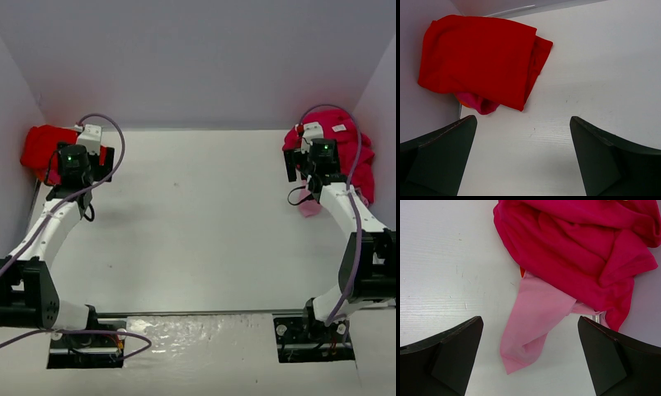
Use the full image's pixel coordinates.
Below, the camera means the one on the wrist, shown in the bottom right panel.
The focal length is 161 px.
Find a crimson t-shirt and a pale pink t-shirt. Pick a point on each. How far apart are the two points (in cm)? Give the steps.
Crimson t-shirt: at (579, 245), depth ≈ 27.2 cm
Pale pink t-shirt: at (530, 322), depth ≈ 27.2 cm
Gap across the image ≈ 15.5 cm
Depth gap = 27.2 - 27.2 = 0.0 cm
Straight-line distance = sqrt(gap across the image^2 + depth gap^2) = sqrt(15.5^2 + 0.0^2) = 15.5 cm
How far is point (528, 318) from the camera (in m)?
0.28
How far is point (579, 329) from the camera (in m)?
0.14
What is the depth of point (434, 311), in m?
0.26
